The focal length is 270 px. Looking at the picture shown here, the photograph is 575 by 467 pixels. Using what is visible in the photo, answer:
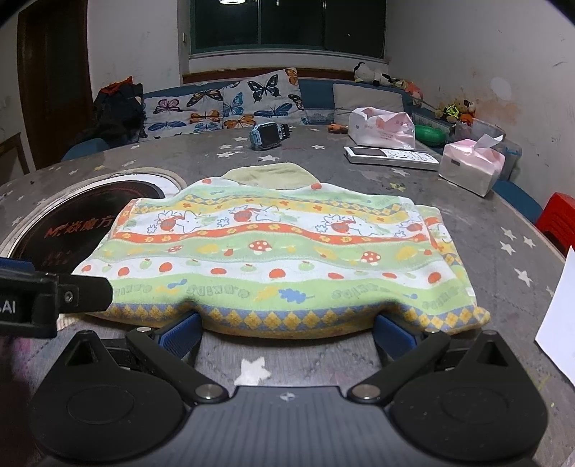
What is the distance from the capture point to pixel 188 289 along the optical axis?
5.87 inches

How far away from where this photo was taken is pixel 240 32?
2.017m

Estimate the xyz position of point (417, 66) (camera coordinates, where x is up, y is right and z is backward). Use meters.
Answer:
(1.738, 1.242, -1.897)

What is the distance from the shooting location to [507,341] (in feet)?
0.452

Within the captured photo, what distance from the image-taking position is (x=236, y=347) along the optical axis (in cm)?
14.7

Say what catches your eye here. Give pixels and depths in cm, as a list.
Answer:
- star-patterned table (360, 180): 32.9 cm

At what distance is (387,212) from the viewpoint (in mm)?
233

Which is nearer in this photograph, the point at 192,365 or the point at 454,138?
the point at 192,365

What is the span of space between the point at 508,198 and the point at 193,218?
5.115 ft

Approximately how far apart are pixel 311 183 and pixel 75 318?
255 mm

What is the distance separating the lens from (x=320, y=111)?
1.869m

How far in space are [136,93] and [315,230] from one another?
207.1 centimetres

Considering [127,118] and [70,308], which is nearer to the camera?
[70,308]

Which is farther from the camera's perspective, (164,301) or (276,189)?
(276,189)

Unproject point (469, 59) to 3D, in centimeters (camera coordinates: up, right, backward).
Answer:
(143.1, 137.9, -126.7)

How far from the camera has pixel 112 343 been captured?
80 mm

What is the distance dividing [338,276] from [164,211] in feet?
0.520

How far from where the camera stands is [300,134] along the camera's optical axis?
0.498m
